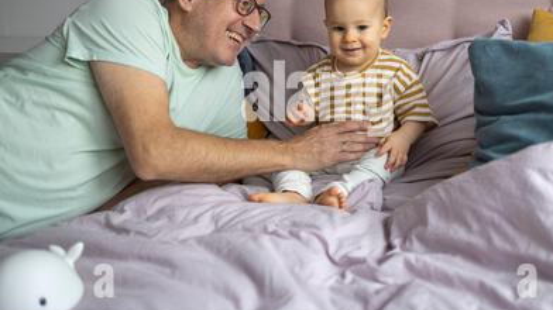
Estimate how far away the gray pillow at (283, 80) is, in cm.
186.5
